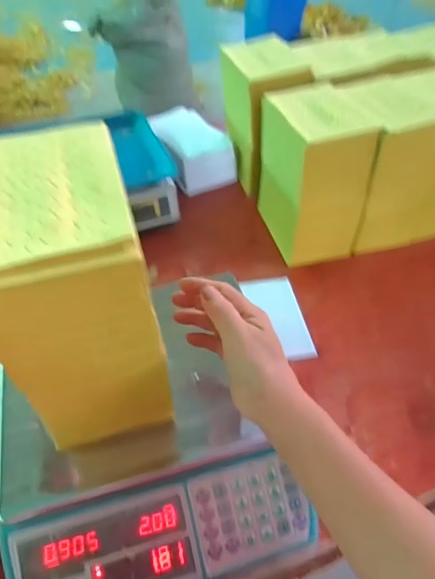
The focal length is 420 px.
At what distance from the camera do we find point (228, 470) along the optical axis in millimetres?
425

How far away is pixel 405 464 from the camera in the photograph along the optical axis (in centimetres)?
50.9

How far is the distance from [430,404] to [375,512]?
293mm

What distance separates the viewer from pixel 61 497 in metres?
0.40

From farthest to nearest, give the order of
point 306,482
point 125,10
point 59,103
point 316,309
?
point 59,103 → point 125,10 → point 316,309 → point 306,482

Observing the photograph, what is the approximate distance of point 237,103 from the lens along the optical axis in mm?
772

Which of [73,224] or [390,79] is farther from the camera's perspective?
[390,79]

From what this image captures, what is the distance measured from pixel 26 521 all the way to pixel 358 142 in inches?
23.52

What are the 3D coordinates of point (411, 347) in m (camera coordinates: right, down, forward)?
(0.276, 0.083, 0.601)

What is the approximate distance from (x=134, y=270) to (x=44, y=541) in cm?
28.1

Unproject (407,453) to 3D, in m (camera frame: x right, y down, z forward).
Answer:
(0.234, 0.202, 0.517)

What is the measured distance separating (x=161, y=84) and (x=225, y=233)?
6.258 ft

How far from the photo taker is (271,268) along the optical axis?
0.72m

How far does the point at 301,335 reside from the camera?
632 millimetres

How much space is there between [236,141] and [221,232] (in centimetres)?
19.6

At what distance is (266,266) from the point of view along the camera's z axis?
721mm

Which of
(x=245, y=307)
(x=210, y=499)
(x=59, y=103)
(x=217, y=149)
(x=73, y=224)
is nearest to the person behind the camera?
(x=73, y=224)

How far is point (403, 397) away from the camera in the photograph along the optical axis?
0.56 meters

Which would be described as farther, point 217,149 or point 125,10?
point 125,10

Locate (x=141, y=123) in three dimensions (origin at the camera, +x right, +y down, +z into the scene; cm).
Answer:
(-14.4, -31.4, 79.3)

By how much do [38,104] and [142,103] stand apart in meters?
0.65

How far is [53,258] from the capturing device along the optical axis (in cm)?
26.8

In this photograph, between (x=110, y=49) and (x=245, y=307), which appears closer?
(x=245, y=307)
